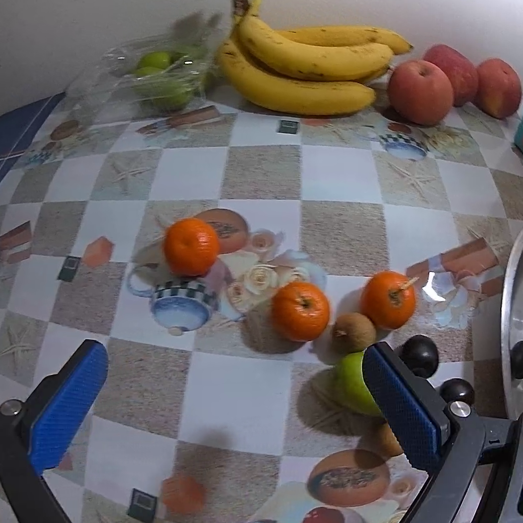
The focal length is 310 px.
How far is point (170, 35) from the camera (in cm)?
35.0
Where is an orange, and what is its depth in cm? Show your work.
Position in the image: (192, 241)
Edge pixels: (191, 217), (191, 276)
Size in pixels = 276 − 217 = 59 px
Actual size ≈ 4.0 cm
Depth = focal length × actual size / size in pixels = 310 × 4.0 / 59 = 21.0 cm
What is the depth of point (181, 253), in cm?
20.2
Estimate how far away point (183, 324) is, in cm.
21.0
